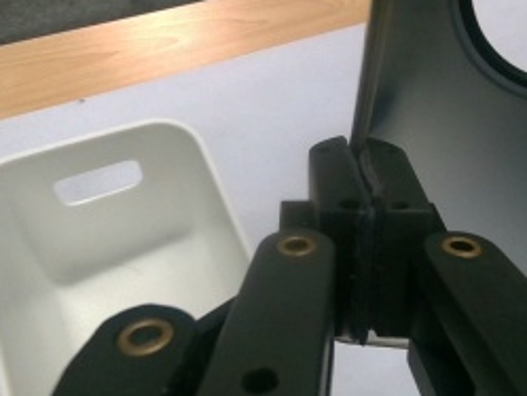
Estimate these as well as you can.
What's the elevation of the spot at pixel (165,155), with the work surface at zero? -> 7.2 cm.
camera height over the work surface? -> 26.5 cm.
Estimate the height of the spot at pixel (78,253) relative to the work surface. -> 1.9 cm.
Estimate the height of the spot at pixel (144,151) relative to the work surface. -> 7.8 cm.
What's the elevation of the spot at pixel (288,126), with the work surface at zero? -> 0.0 cm.
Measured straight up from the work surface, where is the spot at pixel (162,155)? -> 7.3 cm.
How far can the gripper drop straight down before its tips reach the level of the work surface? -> 17.5 cm.
